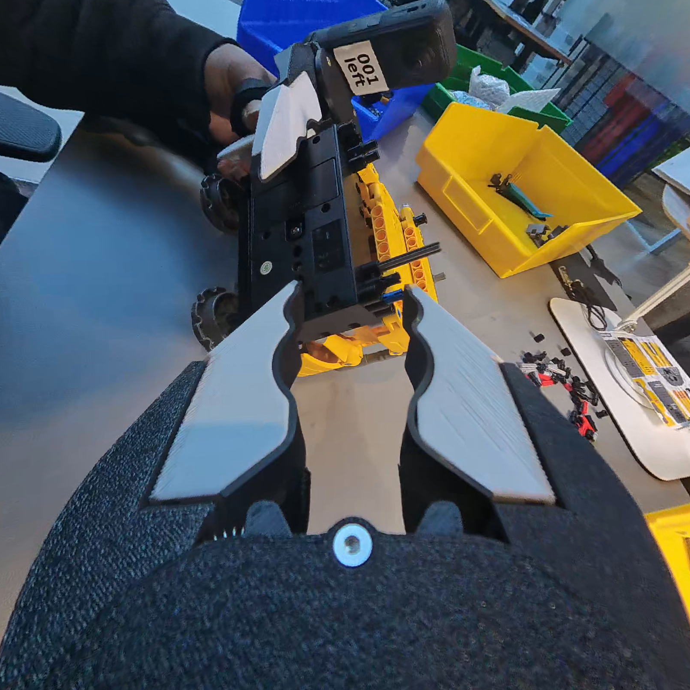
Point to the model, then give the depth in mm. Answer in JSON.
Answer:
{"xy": [301, 229], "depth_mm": 161}

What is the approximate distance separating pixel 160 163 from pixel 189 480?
1.042ft

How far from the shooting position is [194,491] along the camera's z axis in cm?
6.6

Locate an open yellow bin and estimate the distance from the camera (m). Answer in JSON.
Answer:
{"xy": [520, 194], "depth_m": 0.563}

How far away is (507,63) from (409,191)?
4451 millimetres

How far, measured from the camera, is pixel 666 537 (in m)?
0.298

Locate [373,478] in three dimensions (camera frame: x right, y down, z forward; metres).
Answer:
(0.019, 0.083, 0.227)

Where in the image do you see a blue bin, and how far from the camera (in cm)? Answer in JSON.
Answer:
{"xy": [297, 10], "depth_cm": 45.5}

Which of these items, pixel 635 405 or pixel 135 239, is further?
pixel 635 405

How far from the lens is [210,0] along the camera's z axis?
1.679 feet

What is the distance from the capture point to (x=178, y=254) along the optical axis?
0.255 meters

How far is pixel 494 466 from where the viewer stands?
6.8 cm

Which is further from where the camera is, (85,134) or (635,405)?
(635,405)

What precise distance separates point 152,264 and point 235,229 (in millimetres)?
77

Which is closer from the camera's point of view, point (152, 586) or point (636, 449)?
point (152, 586)

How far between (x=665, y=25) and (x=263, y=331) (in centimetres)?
578.5

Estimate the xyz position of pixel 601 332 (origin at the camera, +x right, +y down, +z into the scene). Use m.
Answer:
(0.326, -0.018, 0.428)

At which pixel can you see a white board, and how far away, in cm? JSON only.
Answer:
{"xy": [686, 455], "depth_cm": 37.6}

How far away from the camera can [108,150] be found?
277 mm

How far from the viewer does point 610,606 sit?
50 millimetres

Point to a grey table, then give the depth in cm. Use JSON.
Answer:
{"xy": [368, 422], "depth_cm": 24.7}

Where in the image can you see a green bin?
(503, 86)

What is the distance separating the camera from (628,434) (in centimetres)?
35.4
